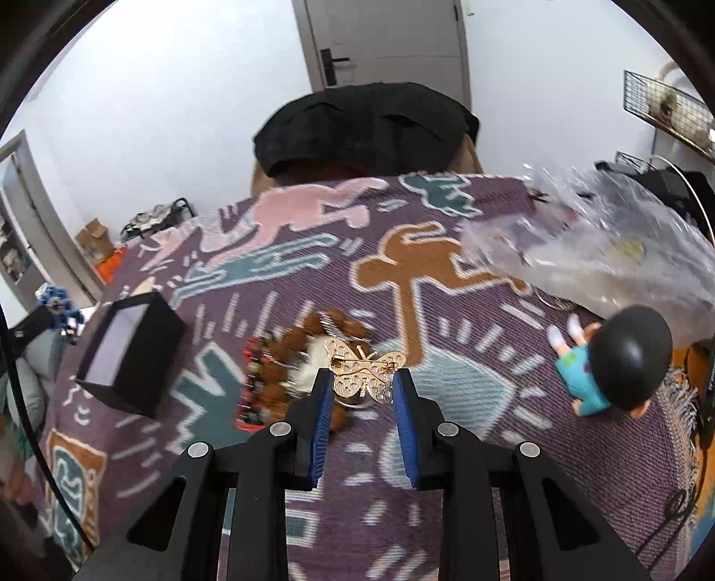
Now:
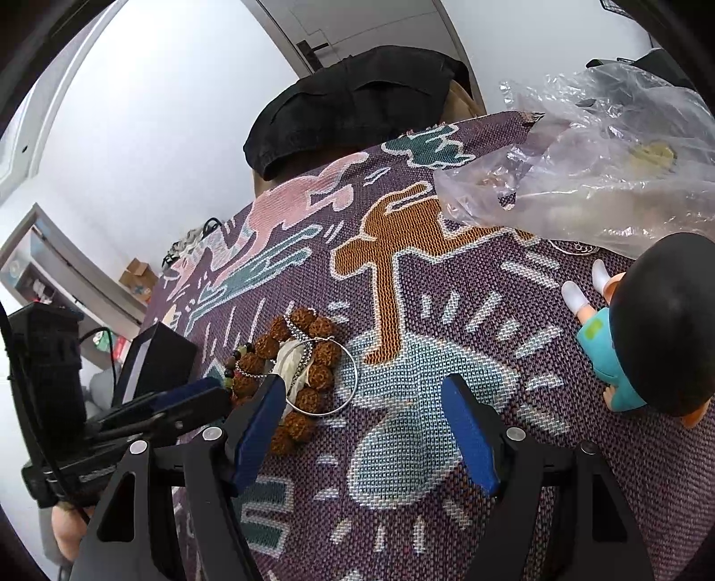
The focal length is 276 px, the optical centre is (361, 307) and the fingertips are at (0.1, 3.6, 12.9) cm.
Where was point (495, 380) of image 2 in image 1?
[499, 388]
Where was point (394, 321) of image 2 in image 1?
[416, 335]
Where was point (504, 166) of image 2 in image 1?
[511, 229]
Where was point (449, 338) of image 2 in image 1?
[463, 354]
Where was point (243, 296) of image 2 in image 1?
[248, 285]
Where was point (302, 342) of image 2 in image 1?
[336, 339]
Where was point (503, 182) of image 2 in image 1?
[508, 242]
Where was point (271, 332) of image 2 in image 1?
[302, 325]
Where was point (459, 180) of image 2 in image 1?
[480, 233]
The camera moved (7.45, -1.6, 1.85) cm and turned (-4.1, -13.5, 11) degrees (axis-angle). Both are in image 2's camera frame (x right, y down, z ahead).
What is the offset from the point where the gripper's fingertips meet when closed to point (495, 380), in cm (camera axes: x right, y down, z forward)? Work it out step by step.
In image 1: (499, 388)
Lens distortion: too large to triangulate
Depth ≈ 13.2 cm
Right of the camera ≈ 7.1 cm
Down from the camera ≈ 3.9 cm
From the fingertips = (right, down, depth) − fingertips = (7.1, 3.9, 13.2) − (0.1, 3.6, 12.9) = (7.0, 0.3, 0.3) cm
Between the fingers? no
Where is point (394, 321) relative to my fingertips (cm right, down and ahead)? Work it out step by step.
In image 1: (416, 335)
Lens distortion: small
With the camera's turn undone = (416, 335) rotated by (4.1, 13.5, -11) degrees = (491, 298)
Parallax in x = 491 − 394 = 97 px
Pixels from centre = 491 − 361 = 130 px
Depth = (focal length × move right − pixels from centre × move ahead) ÷ parallax = (276 × 7.45 − 130 × 1.85) ÷ 97 = (2056.2 − 240.5) ÷ 97 = 1815.7 ÷ 97 = 18.7 cm
Right of the camera = (x − centre x) × depth ÷ focal length = (394 − 361) × 18.7 ÷ 276 = 2.2 cm
Down from the camera = (y − centre y) × depth ÷ focal length = (321 − 307) × 18.7 ÷ 276 = 0.9 cm
From the fingertips = (right, down, depth) − fingertips = (2.2, 0.9, 18.7) − (0.1, 3.6, 12.9) = (2.1, -2.7, 5.8) cm
Between the fingers? no
